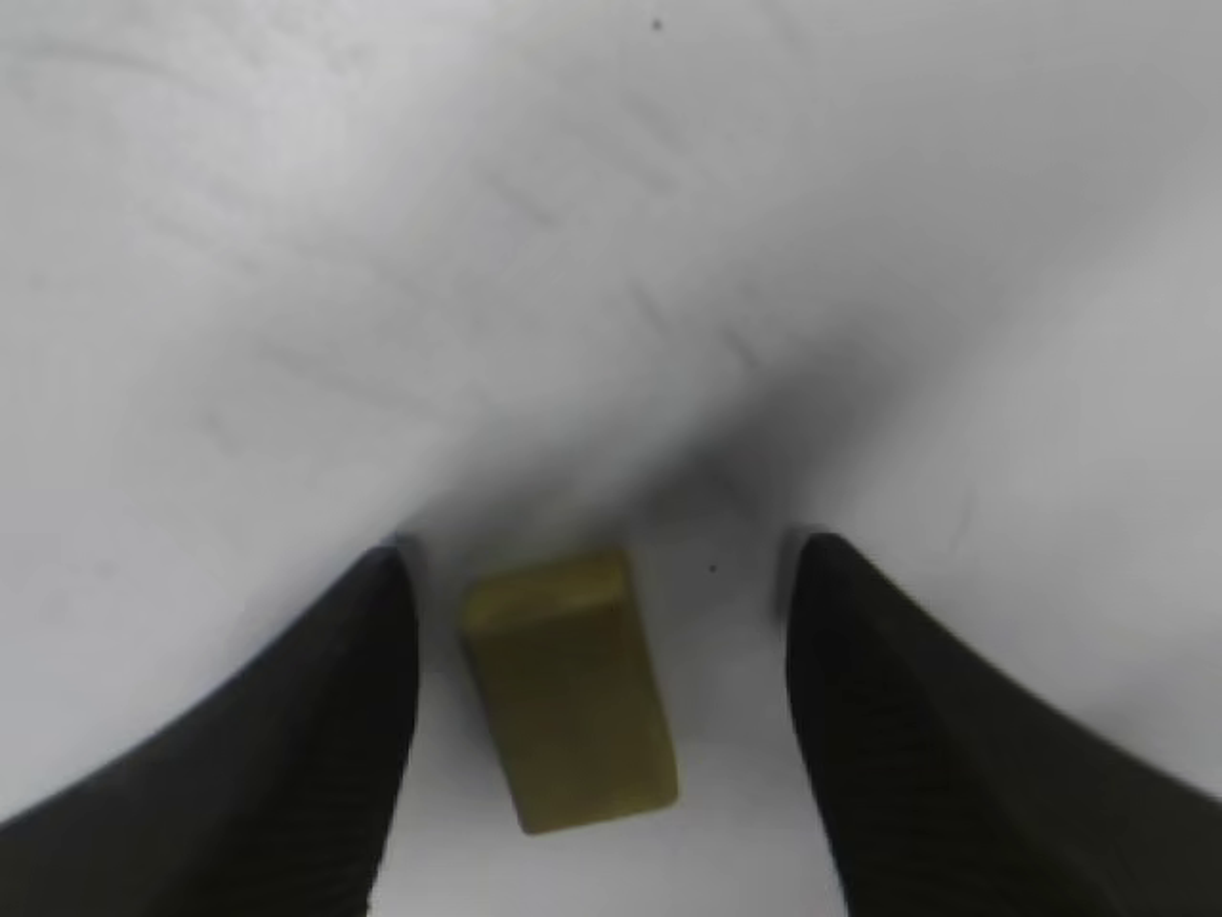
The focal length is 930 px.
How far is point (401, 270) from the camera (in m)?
0.11
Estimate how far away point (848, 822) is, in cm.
10.0
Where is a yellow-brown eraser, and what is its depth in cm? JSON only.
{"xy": [569, 686], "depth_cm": 11.6}
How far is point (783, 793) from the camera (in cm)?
13.5
